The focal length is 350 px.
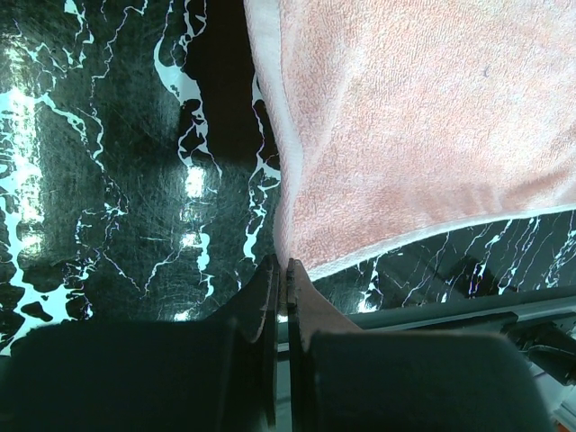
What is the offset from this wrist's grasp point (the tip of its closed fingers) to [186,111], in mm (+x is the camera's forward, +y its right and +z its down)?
(47, -56, -80)

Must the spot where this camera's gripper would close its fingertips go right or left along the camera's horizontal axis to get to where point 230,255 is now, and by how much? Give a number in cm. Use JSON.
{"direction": "left", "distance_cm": 4.0}

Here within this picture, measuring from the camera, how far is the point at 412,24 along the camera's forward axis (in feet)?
0.74

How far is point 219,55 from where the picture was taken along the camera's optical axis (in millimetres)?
191

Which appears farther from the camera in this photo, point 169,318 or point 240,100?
point 169,318

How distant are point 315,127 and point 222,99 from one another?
60 millimetres

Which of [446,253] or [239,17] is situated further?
[446,253]

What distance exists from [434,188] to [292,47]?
0.17 meters

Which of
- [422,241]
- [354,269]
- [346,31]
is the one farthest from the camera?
[422,241]

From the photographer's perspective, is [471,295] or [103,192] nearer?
[103,192]

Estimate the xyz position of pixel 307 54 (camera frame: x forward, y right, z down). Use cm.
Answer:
(20.6, 1.1, -9.7)

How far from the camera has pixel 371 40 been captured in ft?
0.71

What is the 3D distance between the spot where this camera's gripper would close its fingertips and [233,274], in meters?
0.12

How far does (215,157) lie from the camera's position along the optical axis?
0.704 ft

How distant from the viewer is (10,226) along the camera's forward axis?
0.602 feet

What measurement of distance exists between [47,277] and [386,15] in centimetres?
25.7

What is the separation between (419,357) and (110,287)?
0.23 metres

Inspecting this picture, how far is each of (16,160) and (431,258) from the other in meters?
0.34

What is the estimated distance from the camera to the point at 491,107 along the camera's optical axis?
11.21 inches

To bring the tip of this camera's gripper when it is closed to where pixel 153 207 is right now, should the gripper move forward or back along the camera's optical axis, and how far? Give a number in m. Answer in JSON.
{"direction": "forward", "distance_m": 0.062}

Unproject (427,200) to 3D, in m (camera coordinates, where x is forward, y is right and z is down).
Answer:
(0.295, 0.117, -0.016)

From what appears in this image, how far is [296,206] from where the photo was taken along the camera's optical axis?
0.24 metres

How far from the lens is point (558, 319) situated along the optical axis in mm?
535

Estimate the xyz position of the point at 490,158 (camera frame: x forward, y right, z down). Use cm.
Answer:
(30.9, 17.8, -5.4)

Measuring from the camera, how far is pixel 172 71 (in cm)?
18.5

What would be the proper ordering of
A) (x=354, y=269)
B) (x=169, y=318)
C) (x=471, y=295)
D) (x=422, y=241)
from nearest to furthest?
(x=169, y=318)
(x=354, y=269)
(x=422, y=241)
(x=471, y=295)

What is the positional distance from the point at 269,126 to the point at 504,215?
0.26 m
